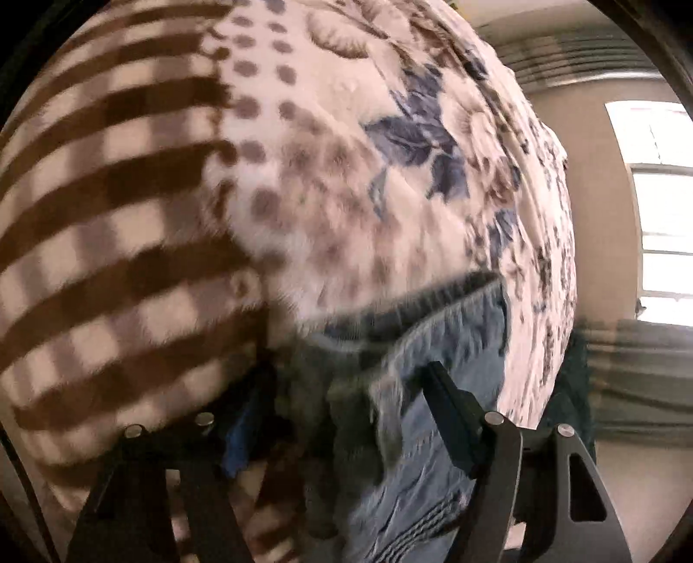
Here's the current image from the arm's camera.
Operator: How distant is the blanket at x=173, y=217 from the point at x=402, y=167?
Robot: About 5.7 inches
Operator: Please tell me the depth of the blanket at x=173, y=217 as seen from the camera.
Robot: About 3.4 inches
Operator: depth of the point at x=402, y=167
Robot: About 6.6 inches
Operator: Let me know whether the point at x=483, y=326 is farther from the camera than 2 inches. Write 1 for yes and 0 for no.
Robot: 1
